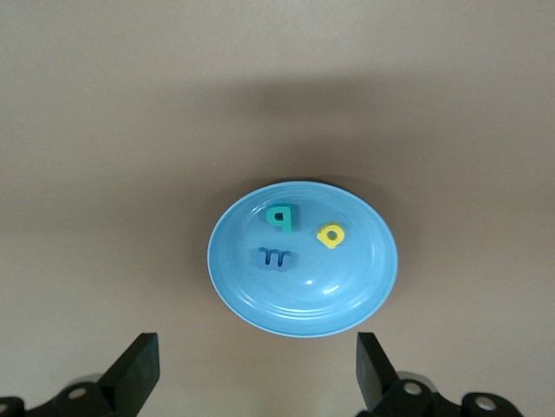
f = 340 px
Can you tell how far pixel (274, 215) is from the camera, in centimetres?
Maybe 34.4 centimetres.
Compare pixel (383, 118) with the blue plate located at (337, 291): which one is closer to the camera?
Pixel (383, 118), it seems.
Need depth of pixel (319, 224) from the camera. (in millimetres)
It's about 351 millimetres away.
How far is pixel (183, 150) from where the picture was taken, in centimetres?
32.9 centimetres, roughly.
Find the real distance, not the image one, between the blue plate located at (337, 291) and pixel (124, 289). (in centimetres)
Approximately 26.3 centimetres.
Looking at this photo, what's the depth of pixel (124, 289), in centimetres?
It's about 41.7 centimetres away.
